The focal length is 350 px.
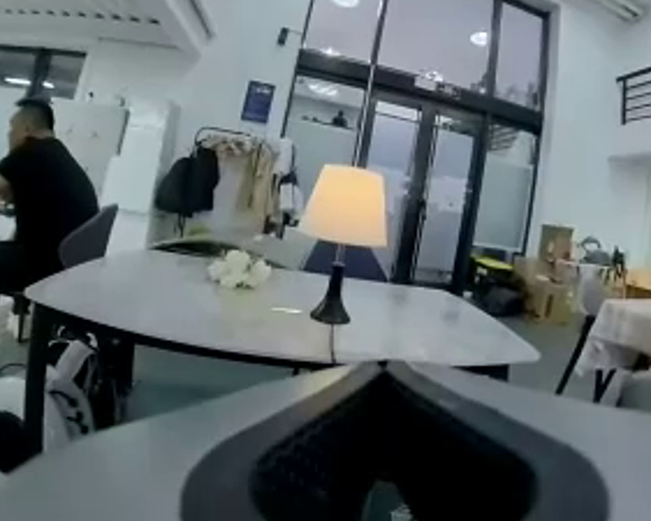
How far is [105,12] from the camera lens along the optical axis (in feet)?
10.346

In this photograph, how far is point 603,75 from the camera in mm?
3649

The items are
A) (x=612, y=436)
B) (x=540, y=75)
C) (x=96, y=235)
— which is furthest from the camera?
(x=540, y=75)

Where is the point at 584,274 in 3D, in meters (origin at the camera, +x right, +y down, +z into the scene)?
(3.399, 0.311, 3.960)

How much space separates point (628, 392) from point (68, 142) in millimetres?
4322

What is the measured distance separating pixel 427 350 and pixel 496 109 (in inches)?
173.49

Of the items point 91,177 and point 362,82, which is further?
point 362,82

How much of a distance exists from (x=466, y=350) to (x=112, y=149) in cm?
374.5

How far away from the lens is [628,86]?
11.662ft

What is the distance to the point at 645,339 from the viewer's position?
110.7 centimetres

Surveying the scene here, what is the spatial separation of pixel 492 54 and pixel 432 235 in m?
2.666

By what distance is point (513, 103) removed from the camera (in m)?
3.999

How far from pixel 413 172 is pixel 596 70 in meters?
3.224

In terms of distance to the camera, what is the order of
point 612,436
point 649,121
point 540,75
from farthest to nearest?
point 540,75, point 649,121, point 612,436

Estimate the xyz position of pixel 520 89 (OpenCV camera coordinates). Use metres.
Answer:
(2.677, -2.314, 3.986)

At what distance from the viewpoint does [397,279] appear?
4315 mm

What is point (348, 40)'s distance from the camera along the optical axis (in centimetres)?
375.8

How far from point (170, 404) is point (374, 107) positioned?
12.113 ft

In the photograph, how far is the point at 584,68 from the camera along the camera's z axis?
3.633m

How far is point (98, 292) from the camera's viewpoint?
2.456 ft

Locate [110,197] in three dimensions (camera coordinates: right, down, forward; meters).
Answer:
(-2.193, -0.558, 3.304)

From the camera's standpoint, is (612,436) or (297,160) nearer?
(612,436)

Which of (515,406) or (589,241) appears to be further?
(589,241)
